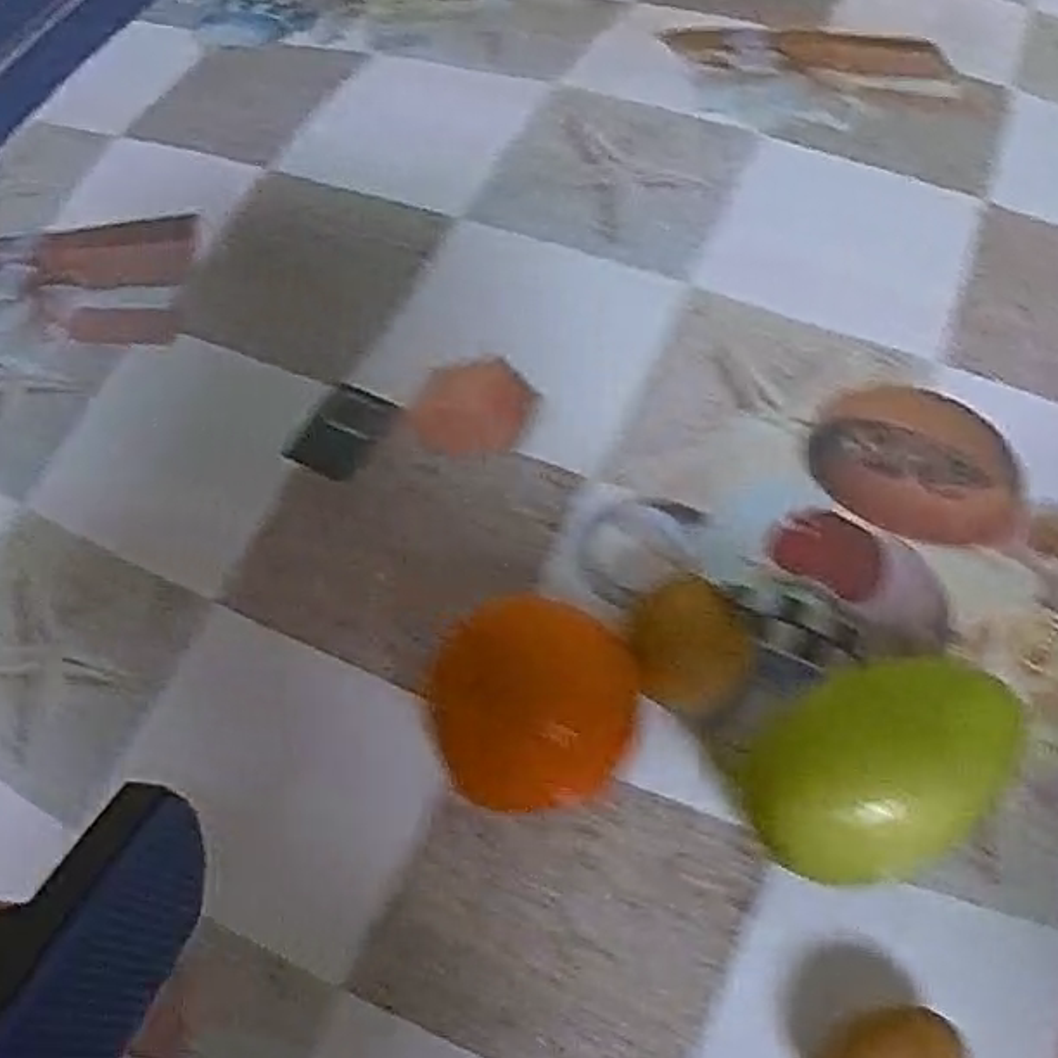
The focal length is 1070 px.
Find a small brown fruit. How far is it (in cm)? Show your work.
Pixel: (690, 640)
Endpoints: (659, 589), (718, 708)
Size in the image = √((718 - 659)² + (708 - 589)²) = 133 px
True size ≈ 2.5 cm
Distance = focal length × true size / size in the image = 1070 × 2.5 / 133 = 20.1 cm
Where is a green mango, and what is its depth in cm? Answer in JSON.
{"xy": [885, 764], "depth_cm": 17.2}
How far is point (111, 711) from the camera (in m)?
0.212
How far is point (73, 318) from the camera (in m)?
0.272
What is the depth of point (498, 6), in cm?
34.0
